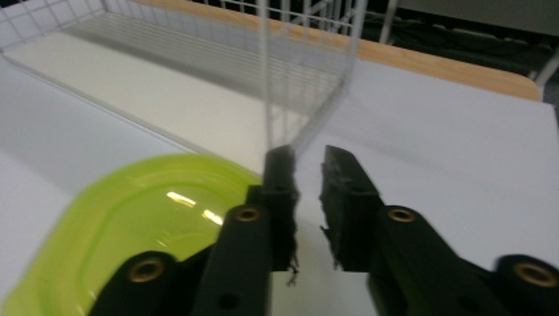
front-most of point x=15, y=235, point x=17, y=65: point x=15, y=235
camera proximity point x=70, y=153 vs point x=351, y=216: point x=351, y=216
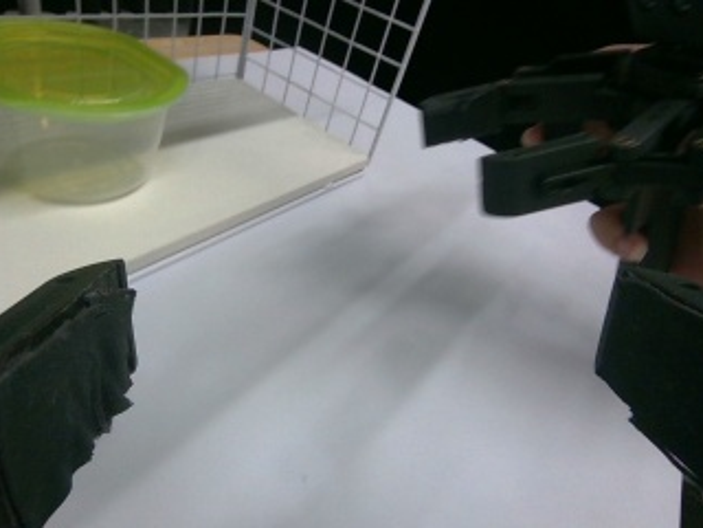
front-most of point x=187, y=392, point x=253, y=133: point x=187, y=392
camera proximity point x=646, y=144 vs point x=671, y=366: point x=671, y=366
